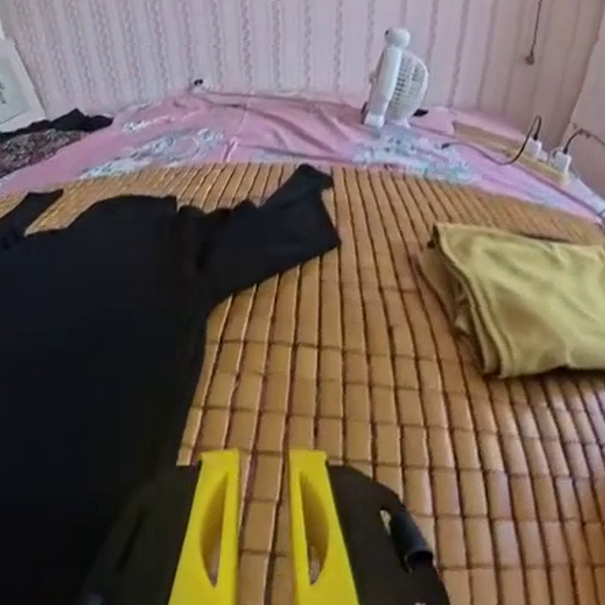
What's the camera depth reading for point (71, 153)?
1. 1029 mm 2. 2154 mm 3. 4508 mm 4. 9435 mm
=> 1
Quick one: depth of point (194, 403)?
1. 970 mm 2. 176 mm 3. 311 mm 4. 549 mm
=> 3
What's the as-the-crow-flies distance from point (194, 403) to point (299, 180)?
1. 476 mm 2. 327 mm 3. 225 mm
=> 1
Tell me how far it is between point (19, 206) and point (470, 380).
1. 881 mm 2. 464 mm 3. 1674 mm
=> 1
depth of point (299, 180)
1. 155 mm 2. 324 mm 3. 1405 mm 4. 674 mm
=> 4
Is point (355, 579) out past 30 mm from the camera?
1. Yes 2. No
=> 1
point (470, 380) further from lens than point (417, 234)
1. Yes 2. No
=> 2
